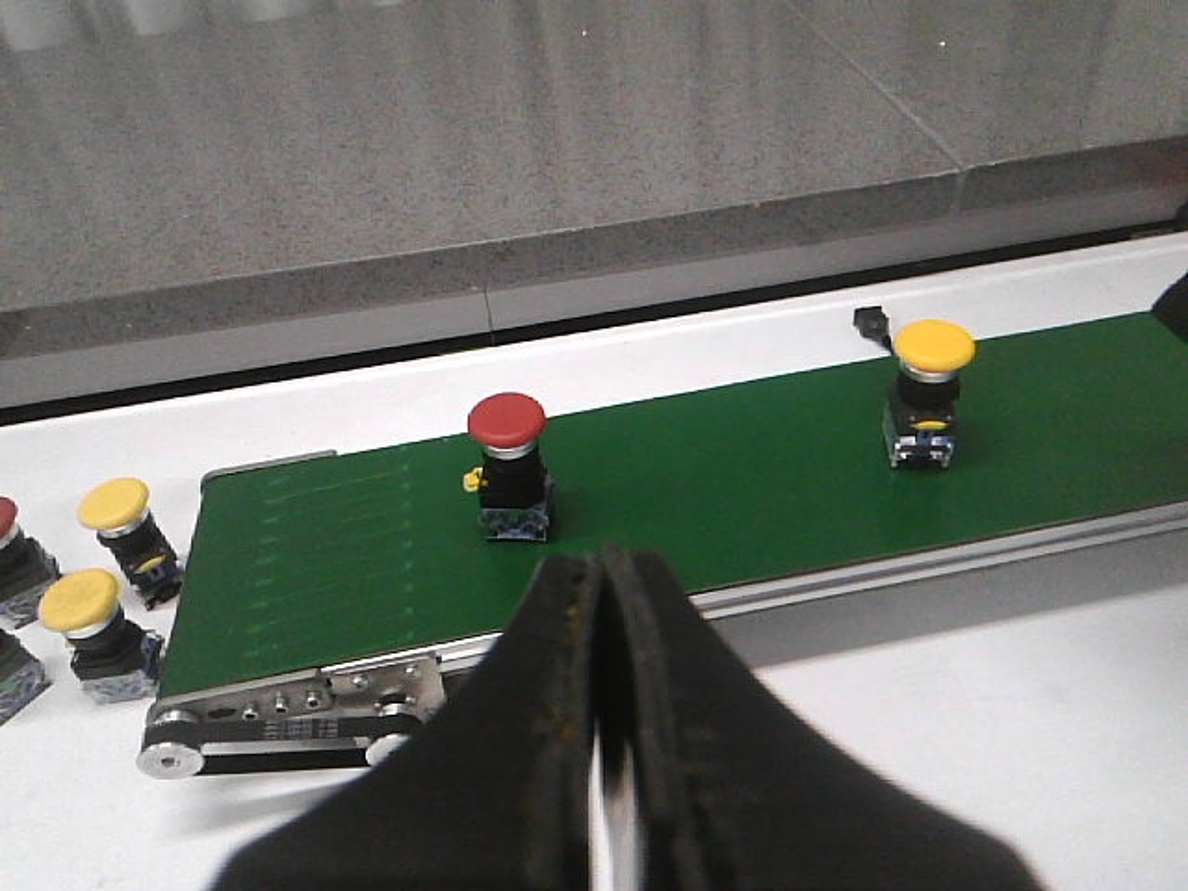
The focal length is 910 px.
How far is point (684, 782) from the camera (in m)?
0.068
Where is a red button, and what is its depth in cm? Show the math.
Position in the image: (509, 418)
Opposite edges: (468, 421), (544, 421)
Apparent size = 544 - 468 = 76 px
Physical size ≈ 3.6 cm
Depth = focal length · physical size / apparent size = 910 · 3.6 / 76 = 43.1 cm
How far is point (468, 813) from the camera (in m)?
0.063
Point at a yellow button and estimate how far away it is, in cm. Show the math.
Position in the image: (114, 502)
Opposite edges: (80, 503), (145, 503)
Apparent size = 145 - 80 = 65 px
Physical size ≈ 3.7 cm
Depth = focal length · physical size / apparent size = 910 · 3.7 / 65 = 51.8 cm
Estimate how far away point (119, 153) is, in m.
0.840
